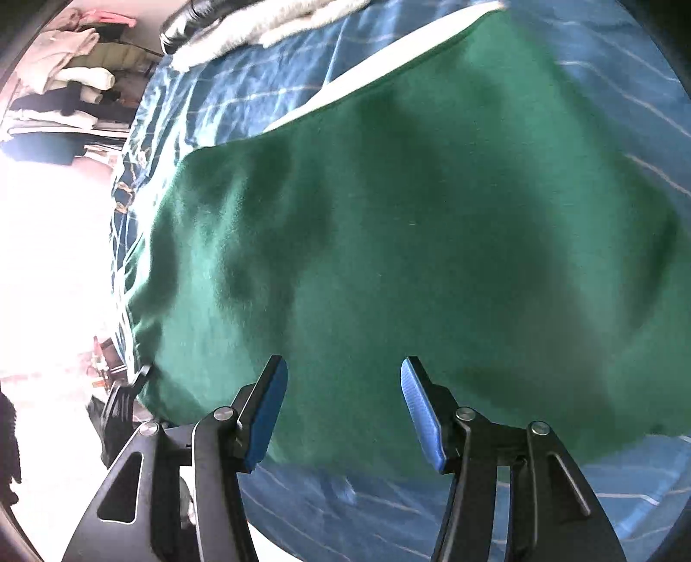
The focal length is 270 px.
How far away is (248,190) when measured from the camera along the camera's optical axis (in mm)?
192

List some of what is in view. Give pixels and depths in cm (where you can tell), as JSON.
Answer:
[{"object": "green garment", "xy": [432, 241], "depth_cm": 14.6}, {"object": "white band", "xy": [386, 64]}]

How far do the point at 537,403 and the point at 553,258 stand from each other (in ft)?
0.290

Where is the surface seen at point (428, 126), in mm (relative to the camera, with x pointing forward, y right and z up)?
(138, 53, 105)

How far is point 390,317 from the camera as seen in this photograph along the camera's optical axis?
161mm

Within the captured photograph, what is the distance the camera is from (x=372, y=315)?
166 mm

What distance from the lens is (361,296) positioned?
0.168 meters

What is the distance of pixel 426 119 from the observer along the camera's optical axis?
5.42 inches

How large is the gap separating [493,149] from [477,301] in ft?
0.303

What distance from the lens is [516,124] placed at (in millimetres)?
111

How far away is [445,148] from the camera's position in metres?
0.136

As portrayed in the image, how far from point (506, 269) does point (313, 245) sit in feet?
0.411

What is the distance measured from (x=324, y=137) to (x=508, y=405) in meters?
0.218

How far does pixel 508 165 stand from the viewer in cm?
11.9

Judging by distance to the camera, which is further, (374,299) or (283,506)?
(283,506)

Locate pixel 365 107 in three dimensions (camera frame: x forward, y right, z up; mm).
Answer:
(149, 14, 127)
